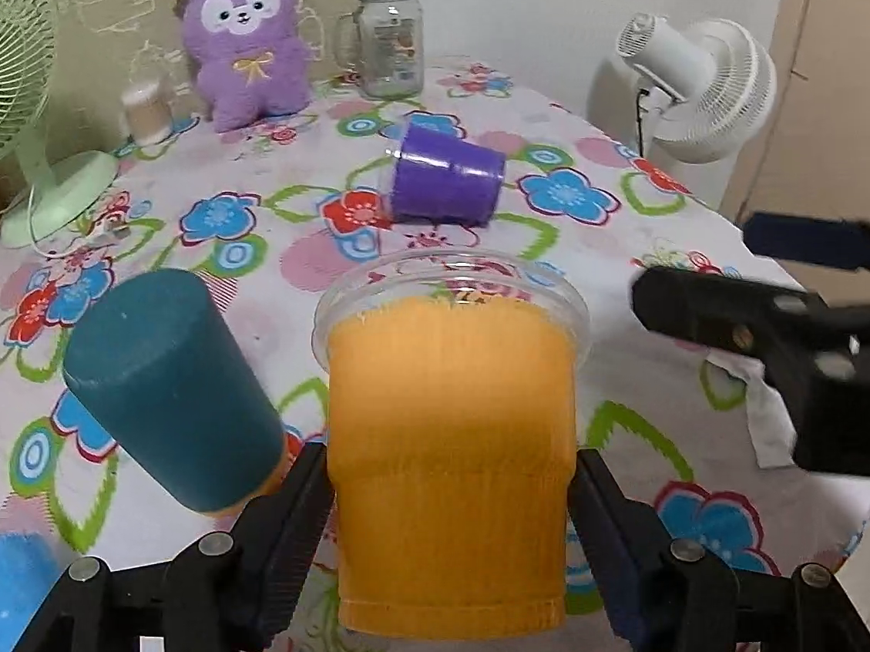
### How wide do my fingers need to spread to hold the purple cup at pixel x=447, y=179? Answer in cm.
7.2

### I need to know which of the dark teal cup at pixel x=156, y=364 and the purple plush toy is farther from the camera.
purple plush toy

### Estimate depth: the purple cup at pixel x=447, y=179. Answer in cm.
29.8

